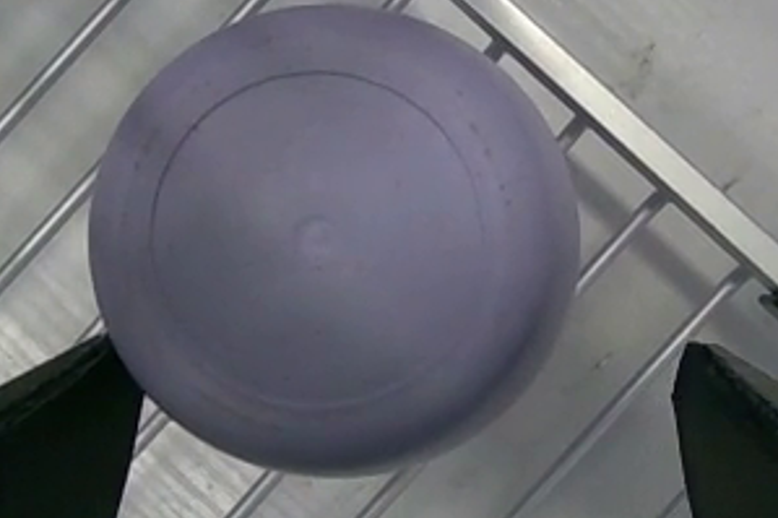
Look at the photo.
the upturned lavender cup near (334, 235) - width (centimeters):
5.7
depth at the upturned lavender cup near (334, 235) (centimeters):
11.2
